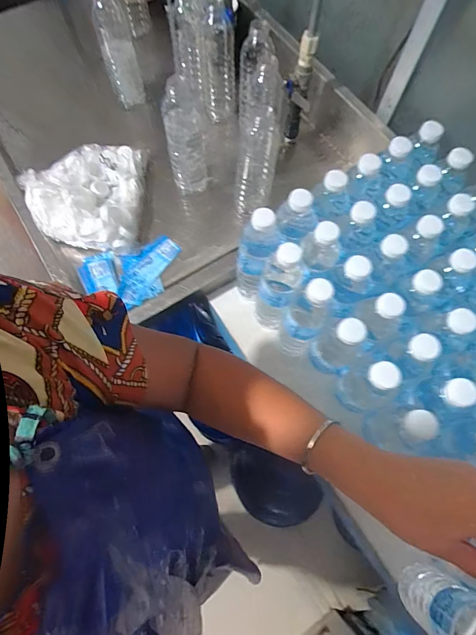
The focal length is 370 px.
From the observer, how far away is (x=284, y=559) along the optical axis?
1.229m

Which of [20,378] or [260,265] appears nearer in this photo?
[20,378]

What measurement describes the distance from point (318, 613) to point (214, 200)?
4.360ft

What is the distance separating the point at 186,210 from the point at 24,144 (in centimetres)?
39.9

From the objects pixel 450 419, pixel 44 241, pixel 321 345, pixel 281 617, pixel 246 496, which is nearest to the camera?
pixel 450 419

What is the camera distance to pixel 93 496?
23.8 centimetres

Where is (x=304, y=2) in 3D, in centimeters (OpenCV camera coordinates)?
(14.3, -67.4, 78.3)

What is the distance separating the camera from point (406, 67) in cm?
58.8

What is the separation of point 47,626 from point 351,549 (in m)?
1.199

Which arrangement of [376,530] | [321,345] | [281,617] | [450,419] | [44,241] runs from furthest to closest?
[281,617] > [376,530] > [44,241] > [321,345] > [450,419]

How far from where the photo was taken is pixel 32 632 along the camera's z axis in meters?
0.202

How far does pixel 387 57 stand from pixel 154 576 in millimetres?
823

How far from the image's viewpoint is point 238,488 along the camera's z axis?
1040 millimetres

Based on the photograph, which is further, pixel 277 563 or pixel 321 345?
pixel 277 563

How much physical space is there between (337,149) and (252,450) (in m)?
0.800

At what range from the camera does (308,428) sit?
320 millimetres

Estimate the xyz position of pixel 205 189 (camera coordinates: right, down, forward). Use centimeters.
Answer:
(-6.1, -24.3, 69.2)

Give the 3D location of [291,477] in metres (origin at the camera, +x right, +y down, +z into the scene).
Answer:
(0.136, 0.404, 0.927)

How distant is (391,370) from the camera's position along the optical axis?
1.341ft

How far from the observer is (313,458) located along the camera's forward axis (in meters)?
0.308

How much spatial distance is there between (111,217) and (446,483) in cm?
59.4

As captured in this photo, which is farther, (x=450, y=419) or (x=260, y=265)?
(x=260, y=265)

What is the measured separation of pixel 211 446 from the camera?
4.386 feet
